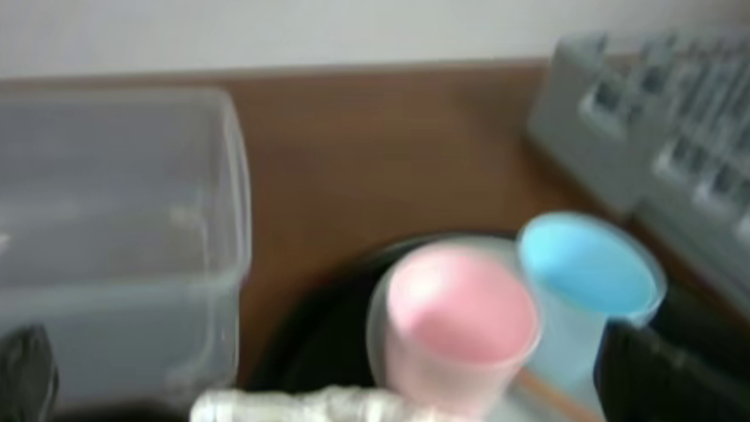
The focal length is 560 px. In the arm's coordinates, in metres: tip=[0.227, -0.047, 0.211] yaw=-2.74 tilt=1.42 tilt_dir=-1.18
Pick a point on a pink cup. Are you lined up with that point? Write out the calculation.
Pink cup: at (454, 322)
Where the gripper would land if lowered vertically: below the picture
Gap right in the picture ≈ 0.083 m
Gap up in the picture ≈ 0.136 m
Picture right, in the arm's axes = (cos(yaw), sin(yaw)) = (cos(-2.74), sin(-2.74)) = (-0.920, -0.391)
Picture up, in the arm's axes = (-sin(yaw), cos(yaw)) = (0.391, -0.920)
Move = gap right * picture right + gap up * picture up = 0.083 * (-0.920, -0.391) + 0.136 * (0.391, -0.920) = (-0.023, -0.158) m
New position = tip + move = (0.227, -0.047) + (-0.023, -0.158) = (0.204, -0.205) m
Length of the move = sqrt((-0.023)^2 + (-0.158)^2) = 0.160 m
Lined up (within 0.02 m)? 0.160 >= 0.02, so no
